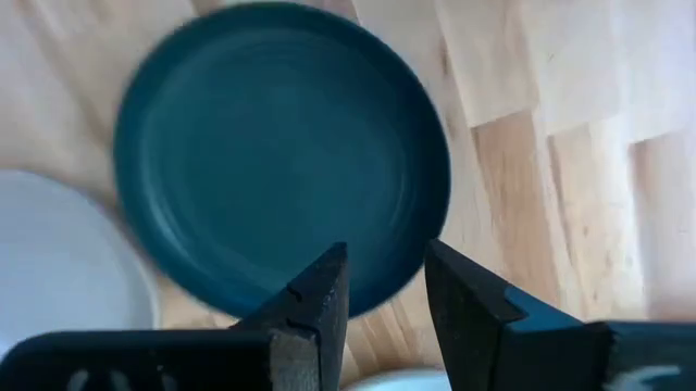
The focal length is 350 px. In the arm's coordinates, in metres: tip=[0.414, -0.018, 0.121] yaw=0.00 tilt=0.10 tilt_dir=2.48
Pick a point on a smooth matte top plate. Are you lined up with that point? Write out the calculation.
Smooth matte top plate: at (281, 147)
Going straight down, the gripper lands at: (387, 170)
Offset right in the image ≈ -0.067 m
Offset up in the image ≈ 0.014 m
Image right, in the arm's axes = (cos(yaw), sin(yaw)) = (cos(0.00), sin(0.00)) = (1.000, 0.000)
Image up, in the arm's axes = (-sin(yaw), cos(yaw)) = (0.000, 1.000)
Move = offset right · image right + offset up · image up = -0.067 · (1.000, 0.000) + 0.014 · (0.000, 1.000) = (-0.067, 0.014) m
Target = tip + move = (0.414, -0.018) + (-0.067, 0.014) = (0.347, -0.004) m
Length of the move = √((-0.067)² + 0.014²) = 0.068 m
Lined up (within 0.02 m)? 0.068 ≥ 0.02, so no
